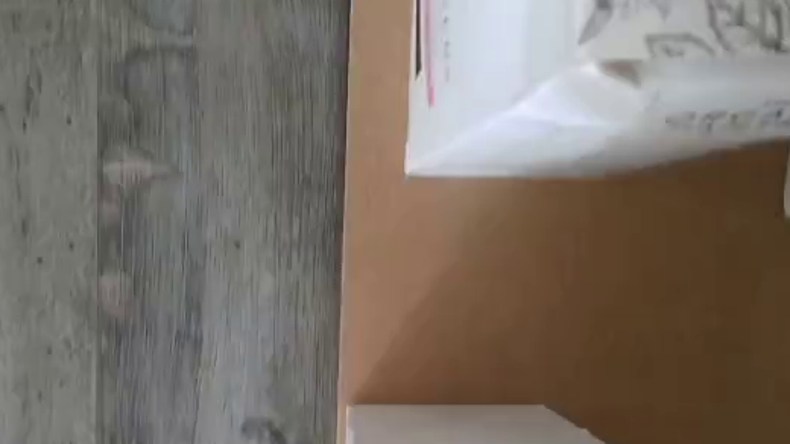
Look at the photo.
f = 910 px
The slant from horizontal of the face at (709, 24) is 13°.
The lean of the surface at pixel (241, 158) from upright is 90°.
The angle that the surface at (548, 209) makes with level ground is 5°.
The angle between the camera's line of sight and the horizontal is 82°.
